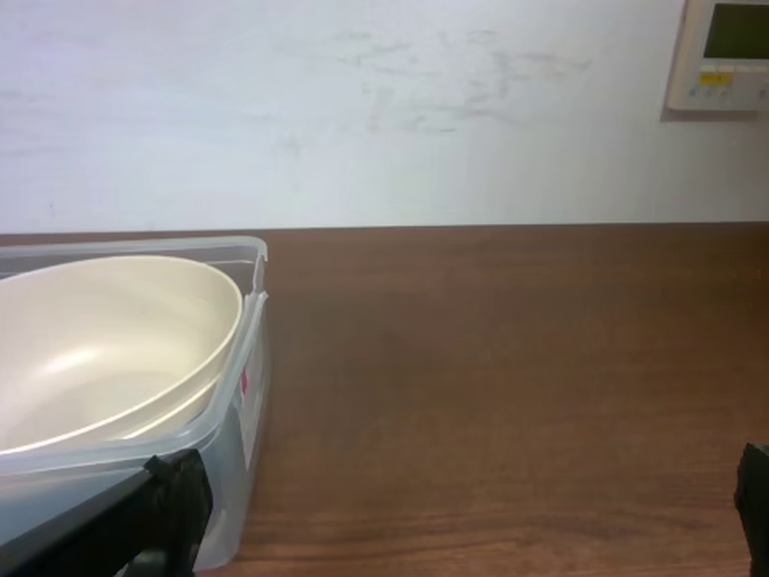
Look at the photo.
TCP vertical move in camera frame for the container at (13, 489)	down
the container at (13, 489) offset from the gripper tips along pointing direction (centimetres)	6.3
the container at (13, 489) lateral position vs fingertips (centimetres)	left 15.9
